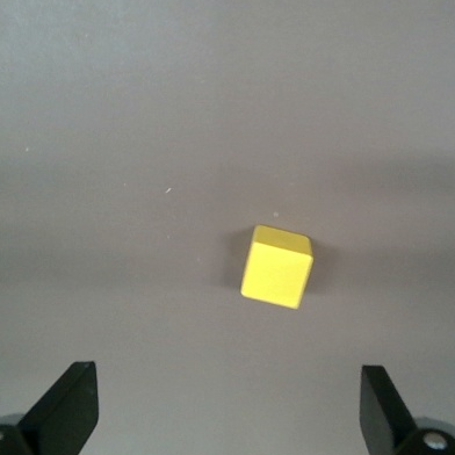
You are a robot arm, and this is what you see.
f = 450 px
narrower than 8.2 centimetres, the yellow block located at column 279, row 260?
Yes.
